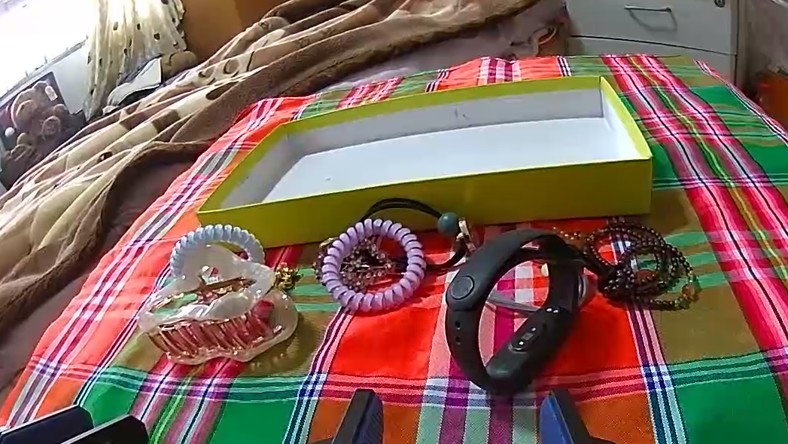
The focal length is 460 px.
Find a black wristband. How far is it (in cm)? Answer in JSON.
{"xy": [543, 333], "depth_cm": 17.6}
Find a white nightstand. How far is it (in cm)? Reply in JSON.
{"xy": [622, 7], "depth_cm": 81.2}
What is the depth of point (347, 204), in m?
0.252
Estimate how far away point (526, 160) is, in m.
0.303
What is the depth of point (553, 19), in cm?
98.0
